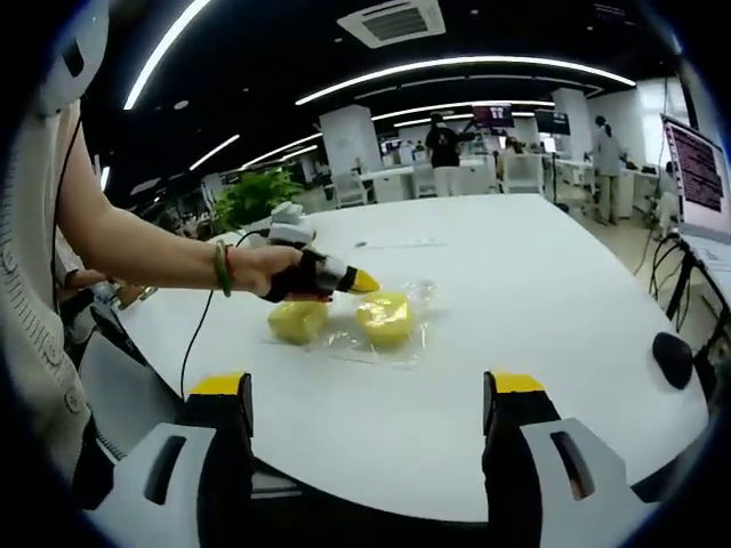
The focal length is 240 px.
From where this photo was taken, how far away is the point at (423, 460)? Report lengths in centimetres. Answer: approx. 16.7 centimetres
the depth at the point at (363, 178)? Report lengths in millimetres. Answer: approx. 3333 millimetres
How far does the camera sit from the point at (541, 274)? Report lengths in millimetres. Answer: approx. 370 millimetres
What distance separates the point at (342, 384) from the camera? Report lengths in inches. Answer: approx. 11.0 inches
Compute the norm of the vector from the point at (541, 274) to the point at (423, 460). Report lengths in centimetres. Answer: approx. 38.4 centimetres
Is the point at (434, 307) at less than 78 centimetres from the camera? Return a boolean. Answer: true
